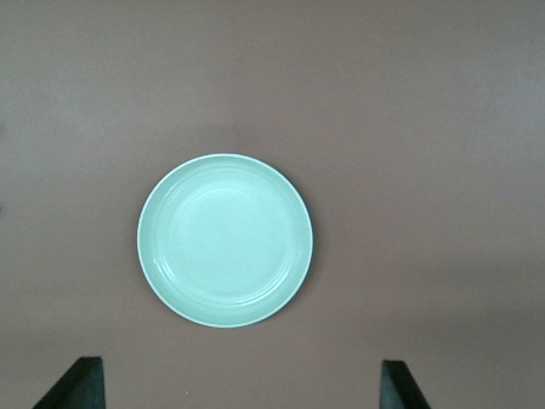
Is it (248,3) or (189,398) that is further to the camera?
(189,398)

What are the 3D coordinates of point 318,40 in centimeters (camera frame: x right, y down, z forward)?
(5.3, -18.9, 53.9)

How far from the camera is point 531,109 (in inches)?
21.13

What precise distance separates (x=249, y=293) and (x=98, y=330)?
0.19m

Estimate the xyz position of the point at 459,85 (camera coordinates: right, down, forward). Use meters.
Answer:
(0.216, -0.138, 0.537)

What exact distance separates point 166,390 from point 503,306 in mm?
418

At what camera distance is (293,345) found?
567 millimetres

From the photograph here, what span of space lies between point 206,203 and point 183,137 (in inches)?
3.22

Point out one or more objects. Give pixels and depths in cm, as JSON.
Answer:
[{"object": "green plate", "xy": [226, 240], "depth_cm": 55.3}]

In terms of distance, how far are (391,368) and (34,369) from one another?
570 millimetres

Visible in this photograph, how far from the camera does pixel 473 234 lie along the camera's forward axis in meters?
0.55

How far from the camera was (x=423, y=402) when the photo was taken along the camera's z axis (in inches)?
4.80

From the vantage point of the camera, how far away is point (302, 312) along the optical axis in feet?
1.85

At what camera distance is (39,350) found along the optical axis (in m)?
0.58

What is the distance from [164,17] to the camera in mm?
542

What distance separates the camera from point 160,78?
54.8cm

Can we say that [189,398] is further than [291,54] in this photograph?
Yes
